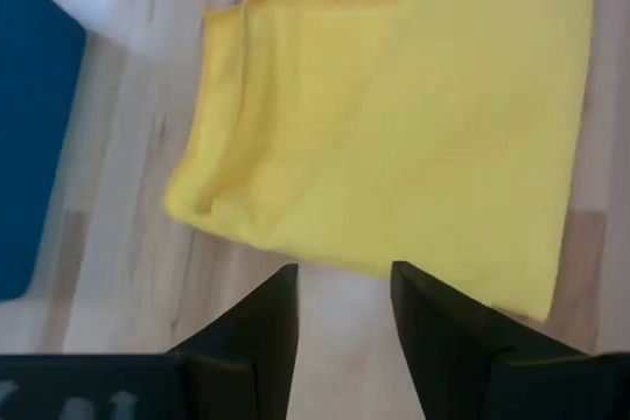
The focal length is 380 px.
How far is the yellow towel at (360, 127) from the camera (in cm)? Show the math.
Actual size ≈ 19.5 cm
Edge pixels: (198, 103), (571, 160)
Size in the image = √((571 − 198)² + (160 − 103)²) = 377 px
Distance from the camera = focal length × actual size / size in the image = 380 × 19.5 / 377 = 19.7 cm
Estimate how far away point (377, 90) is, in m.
0.198
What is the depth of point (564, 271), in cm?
15.6
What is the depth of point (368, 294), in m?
0.188
